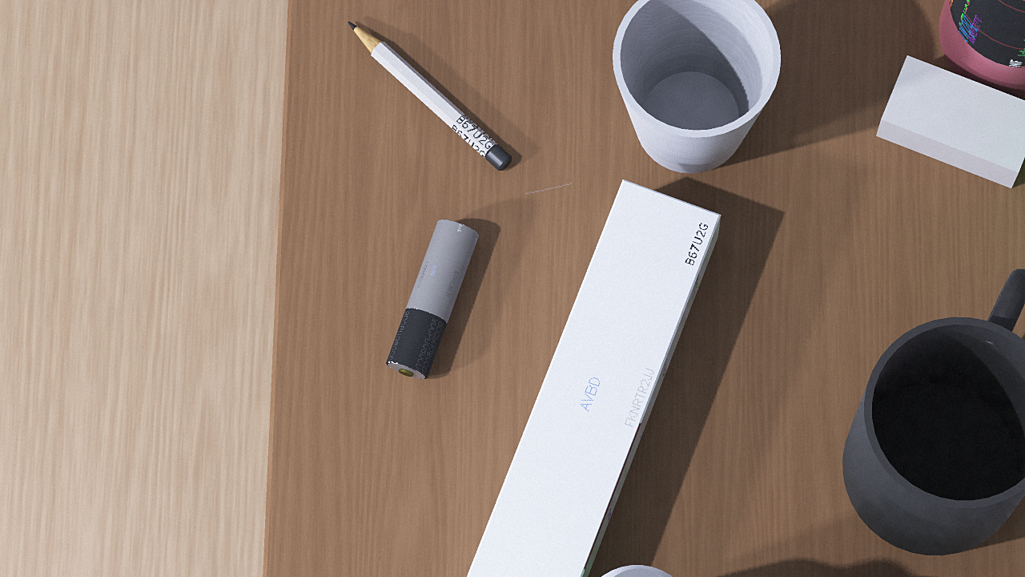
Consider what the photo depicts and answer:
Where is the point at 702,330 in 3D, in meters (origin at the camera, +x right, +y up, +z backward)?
(0.079, -0.018, -1.284)

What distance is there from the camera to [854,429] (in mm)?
1209

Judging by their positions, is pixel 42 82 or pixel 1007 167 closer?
pixel 1007 167

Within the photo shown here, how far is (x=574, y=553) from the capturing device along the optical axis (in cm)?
122.5

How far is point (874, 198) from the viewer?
1.30 metres

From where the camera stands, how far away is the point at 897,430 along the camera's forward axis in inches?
49.86

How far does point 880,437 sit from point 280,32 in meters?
1.02

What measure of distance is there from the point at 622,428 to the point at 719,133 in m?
0.12

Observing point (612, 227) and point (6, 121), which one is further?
point (6, 121)

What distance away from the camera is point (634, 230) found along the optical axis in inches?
49.54

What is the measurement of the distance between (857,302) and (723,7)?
0.453ft

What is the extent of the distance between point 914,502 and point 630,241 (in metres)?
0.17

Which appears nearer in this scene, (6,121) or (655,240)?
(655,240)

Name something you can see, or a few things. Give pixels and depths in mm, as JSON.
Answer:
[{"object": "pencil", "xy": [435, 100], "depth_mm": 1304}, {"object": "mug", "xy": [943, 432], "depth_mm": 1266}]

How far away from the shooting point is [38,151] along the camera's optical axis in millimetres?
2187

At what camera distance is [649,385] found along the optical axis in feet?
4.07

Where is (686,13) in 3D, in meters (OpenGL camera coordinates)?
(0.071, 0.112, -1.258)

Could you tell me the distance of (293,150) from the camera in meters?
1.31
